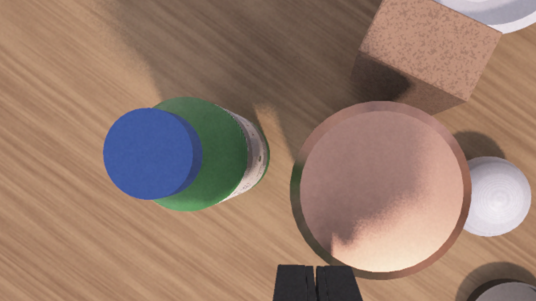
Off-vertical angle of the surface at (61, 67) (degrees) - 90 deg
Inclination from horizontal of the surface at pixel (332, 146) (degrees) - 0 deg
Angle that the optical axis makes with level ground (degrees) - 83 deg
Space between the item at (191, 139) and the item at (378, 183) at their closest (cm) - 2.2 centimetres
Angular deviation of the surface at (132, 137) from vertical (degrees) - 90 deg
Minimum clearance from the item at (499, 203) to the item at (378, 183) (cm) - 1.4 centimetres
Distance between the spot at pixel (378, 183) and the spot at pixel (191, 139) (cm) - 6.8 centimetres
